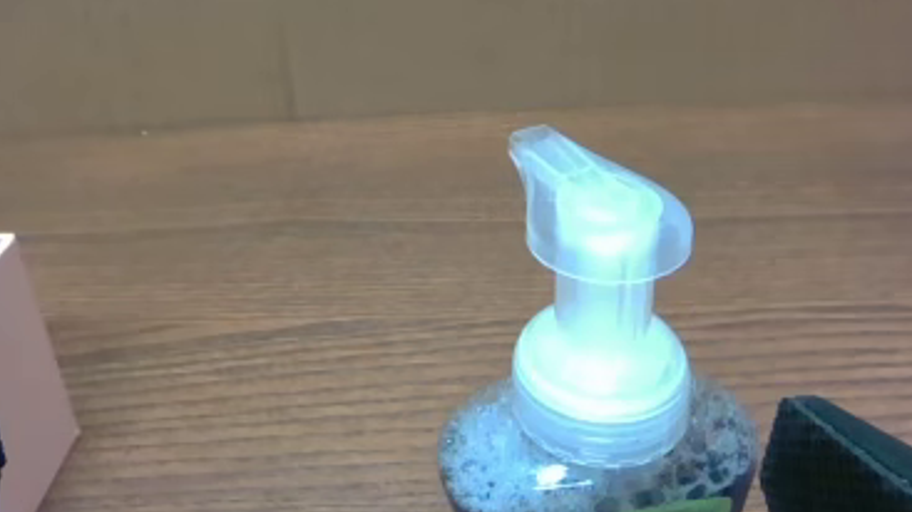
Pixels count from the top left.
### fingertips—the bottle at (595,451) distance? Give it in cm.
around 10.9 centimetres

